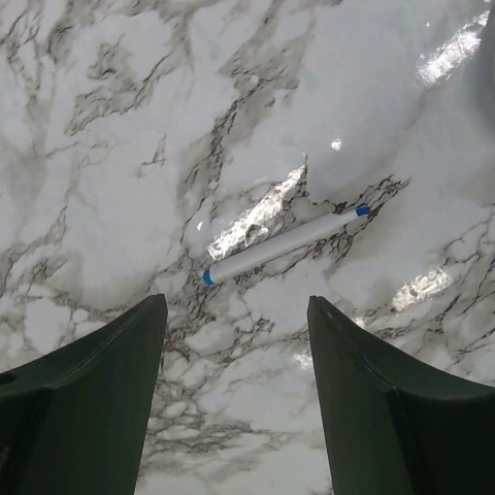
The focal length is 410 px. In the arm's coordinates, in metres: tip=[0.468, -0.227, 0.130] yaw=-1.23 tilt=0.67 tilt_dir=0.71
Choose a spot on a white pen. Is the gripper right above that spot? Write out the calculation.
White pen: at (323, 227)
Going straight down, the gripper lands at: (290, 240)
Gap right in the image: about 0.019 m
Gap up in the image: about 0.009 m
Image right, in the arm's axes = (cos(yaw), sin(yaw)) = (cos(-1.23), sin(-1.23)) = (0.334, -0.942)
Image up, in the arm's axes = (-sin(yaw), cos(yaw)) = (0.942, 0.334)
Move = gap right * image right + gap up * image up = 0.019 * (0.334, -0.942) + 0.009 * (0.942, 0.334) = (0.015, -0.015) m
New position = tip + move = (0.468, -0.227) + (0.015, -0.015) = (0.483, -0.242) m
Length of the move = sqrt(0.015^2 + (-0.015)^2) = 0.021 m
Lined up (within 0.02 m)? 0.021 >= 0.02, so no
